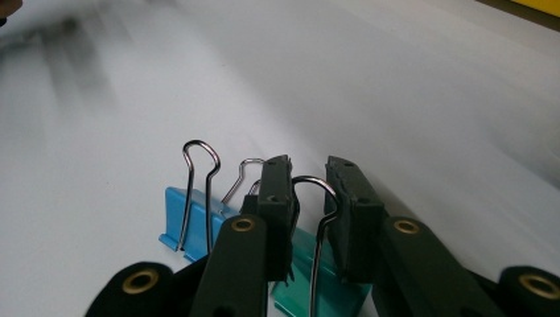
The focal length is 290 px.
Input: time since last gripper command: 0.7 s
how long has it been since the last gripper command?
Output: it's been 0.7 s since the last gripper command.
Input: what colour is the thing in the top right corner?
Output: yellow
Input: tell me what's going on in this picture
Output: a black gripper is reaching around a teal binder clip, with a blue binder clip next to it on a whitish surface.
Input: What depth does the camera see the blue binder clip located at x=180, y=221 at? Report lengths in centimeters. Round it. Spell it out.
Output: Twelve centimetres
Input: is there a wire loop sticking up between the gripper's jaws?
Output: yes, there is
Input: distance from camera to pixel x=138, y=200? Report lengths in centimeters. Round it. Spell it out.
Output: Fifteen centimetres
